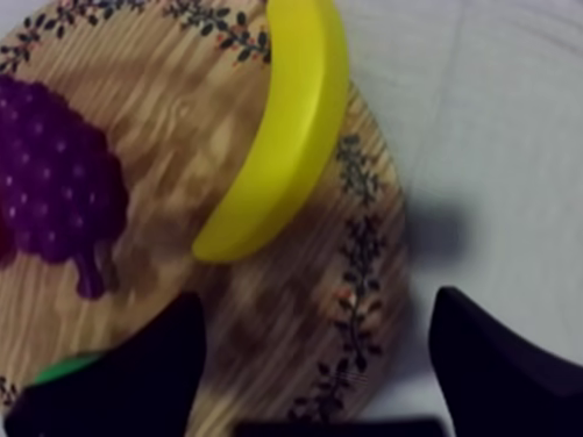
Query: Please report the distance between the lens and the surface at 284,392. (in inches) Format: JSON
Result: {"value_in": 9.7}
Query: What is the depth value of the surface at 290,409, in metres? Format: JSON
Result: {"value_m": 0.246}
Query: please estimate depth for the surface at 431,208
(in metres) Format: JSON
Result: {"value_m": 0.239}
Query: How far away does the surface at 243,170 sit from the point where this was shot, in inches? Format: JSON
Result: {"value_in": 8.4}
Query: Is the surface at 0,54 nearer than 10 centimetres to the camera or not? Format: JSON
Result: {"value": false}
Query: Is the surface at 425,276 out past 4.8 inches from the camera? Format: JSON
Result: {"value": true}
